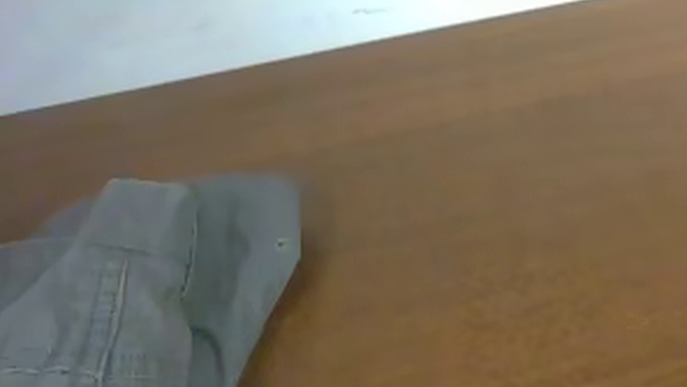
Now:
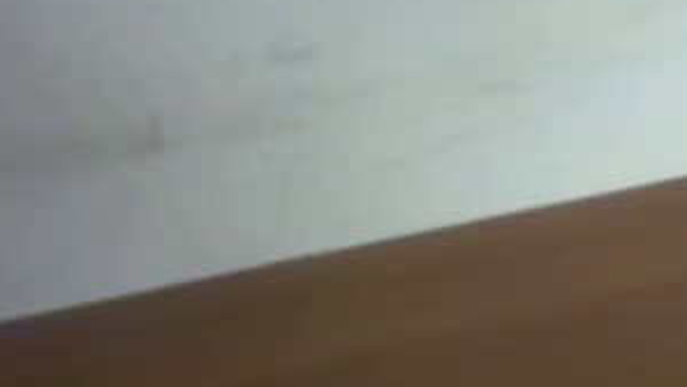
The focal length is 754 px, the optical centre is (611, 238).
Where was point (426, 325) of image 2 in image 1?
[463, 105]
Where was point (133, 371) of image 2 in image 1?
[156, 151]
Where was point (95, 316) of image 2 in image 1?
[122, 105]
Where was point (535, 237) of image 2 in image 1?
[584, 25]
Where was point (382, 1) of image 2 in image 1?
out of view
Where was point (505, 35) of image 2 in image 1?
out of view
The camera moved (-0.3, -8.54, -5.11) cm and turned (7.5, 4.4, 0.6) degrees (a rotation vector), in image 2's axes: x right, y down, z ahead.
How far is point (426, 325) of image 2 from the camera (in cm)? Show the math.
Same point in image 1: (463, 105)
Lens distortion: small
Corrected for the turn = (463, 105) rotated by (-7.5, -4.4, -0.6) degrees = (403, 205)
Parallax in y = 205 - 325 = -120 px
Pixels from centre = 205 - 238 = -33 px
Depth = (focal length × move down - pixels from centre × move ahead) / parallax = (754 × (-8.54) - (-33) × (-5.11)) / (-120) = (-6439.16 - 168.63) / (-120) = -6607.79 / (-120) = 55.1 cm
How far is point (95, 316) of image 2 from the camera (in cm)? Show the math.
Same point in image 1: (122, 105)
Lens distortion: small
Corrected for the turn = (122, 105) rotated by (-7.5, -4.4, -0.6) degrees = (42, 206)
Parallax in y = 206 - 316 = -110 px
Pixels from centre = 206 - 238 = -32 px
Depth = (focal length × move down - pixels from centre × move ahead) / parallax = (754 × (-8.54) - (-32) × (-5.11)) / (-110) = (-6439.16 - 163.52) / (-110) = -6602.68 / (-110) = 60.0 cm
